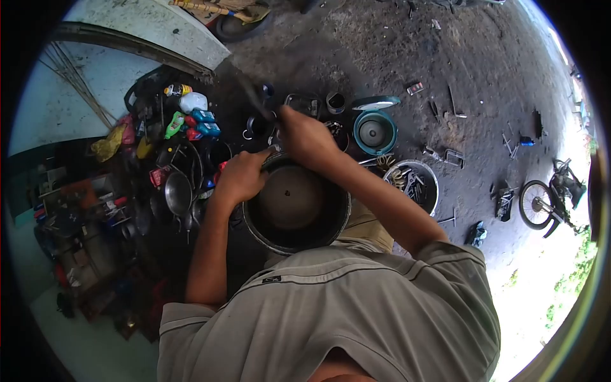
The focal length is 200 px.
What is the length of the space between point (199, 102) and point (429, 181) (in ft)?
5.948

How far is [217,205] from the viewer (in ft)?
1.073

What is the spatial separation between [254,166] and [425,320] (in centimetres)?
35.9

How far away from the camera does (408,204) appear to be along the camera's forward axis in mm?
322

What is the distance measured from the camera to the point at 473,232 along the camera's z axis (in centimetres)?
123.5

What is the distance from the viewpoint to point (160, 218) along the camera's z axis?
1.548 meters

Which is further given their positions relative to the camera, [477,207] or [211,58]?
[477,207]

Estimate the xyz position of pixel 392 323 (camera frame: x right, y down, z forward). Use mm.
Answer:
(95, 136, 164)

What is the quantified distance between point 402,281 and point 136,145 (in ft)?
7.126

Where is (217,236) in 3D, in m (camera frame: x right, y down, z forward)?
(-0.162, 0.072, 0.332)

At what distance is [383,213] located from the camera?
0.340m

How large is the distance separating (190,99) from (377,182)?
4.674 feet

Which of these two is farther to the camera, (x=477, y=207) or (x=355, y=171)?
(x=477, y=207)

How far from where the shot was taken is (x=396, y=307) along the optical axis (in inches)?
7.09

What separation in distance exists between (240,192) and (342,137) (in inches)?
40.14

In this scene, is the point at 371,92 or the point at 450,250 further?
the point at 371,92

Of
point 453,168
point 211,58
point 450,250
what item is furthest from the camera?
point 453,168

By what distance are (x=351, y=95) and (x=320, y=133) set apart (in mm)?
1079

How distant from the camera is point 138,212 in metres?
1.521

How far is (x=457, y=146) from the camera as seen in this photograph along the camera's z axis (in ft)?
3.740

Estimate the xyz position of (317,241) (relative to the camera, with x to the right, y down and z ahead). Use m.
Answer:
(0.031, 0.110, 0.476)

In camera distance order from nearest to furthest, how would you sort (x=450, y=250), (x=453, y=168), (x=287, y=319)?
(x=287, y=319)
(x=450, y=250)
(x=453, y=168)

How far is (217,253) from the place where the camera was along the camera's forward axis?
34.1cm
